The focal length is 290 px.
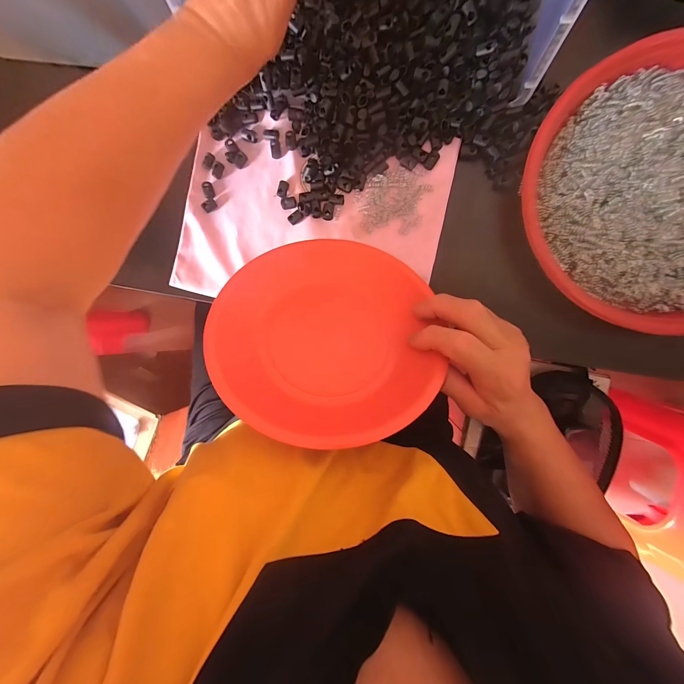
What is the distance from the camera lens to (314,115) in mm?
283

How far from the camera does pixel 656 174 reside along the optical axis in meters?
0.232

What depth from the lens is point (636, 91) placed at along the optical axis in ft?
0.810

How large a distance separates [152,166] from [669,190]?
1.268ft

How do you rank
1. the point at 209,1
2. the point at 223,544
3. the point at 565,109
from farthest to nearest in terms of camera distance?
the point at 565,109 > the point at 209,1 > the point at 223,544

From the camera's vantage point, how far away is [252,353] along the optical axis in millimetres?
244

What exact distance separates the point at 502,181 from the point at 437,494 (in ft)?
0.931

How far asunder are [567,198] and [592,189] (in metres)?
0.018

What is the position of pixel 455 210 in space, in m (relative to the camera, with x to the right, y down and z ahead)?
(0.110, -0.128, 0.284)

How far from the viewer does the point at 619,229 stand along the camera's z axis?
24.1 centimetres

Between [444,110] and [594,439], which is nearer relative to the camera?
[444,110]

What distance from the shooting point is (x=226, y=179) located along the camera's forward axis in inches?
12.13

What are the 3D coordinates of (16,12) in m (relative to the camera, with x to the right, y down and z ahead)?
(-0.354, -0.359, 0.318)

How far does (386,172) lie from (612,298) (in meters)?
0.238

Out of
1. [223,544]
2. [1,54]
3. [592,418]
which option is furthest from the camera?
[592,418]

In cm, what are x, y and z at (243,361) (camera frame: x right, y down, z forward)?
(-8.0, 1.6, 23.5)

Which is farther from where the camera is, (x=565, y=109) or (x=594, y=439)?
(x=594, y=439)

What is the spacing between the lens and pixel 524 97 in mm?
255

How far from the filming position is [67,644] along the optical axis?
0.354 ft

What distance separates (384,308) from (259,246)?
0.478 feet

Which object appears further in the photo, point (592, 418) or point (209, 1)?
point (592, 418)

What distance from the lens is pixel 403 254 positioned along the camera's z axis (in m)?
0.289

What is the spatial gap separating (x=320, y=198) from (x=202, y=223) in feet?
0.420
